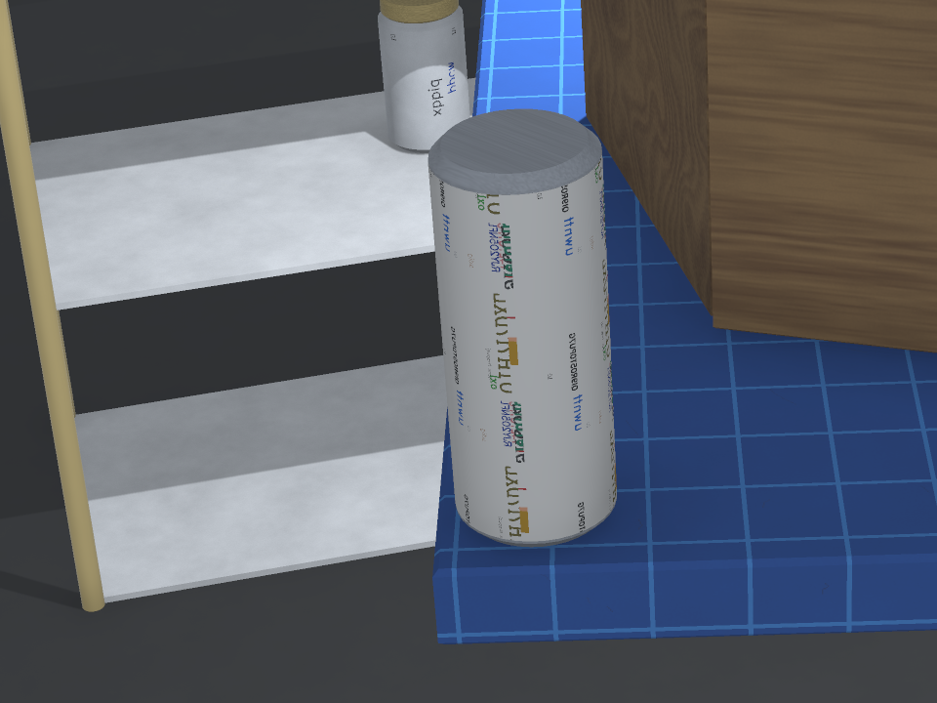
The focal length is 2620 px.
Question: How far does the can located at (525, 324) lie from the point of view of this shot in metres?
Answer: The distance from the camera to the can located at (525, 324) is 0.80 m.

Question: How far does the surface at (329, 434) lie from the point of view of this shot in metres?
Answer: The distance from the camera to the surface at (329, 434) is 2.28 m.

Question: How far does the surface at (160, 143) lie from the point of view of this shot in metres?
Answer: The distance from the camera to the surface at (160, 143) is 2.18 m.

Question: How far does the surface at (691, 331) lie from the point of view of this shot in metres?
Answer: The distance from the camera to the surface at (691, 331) is 0.96 m.

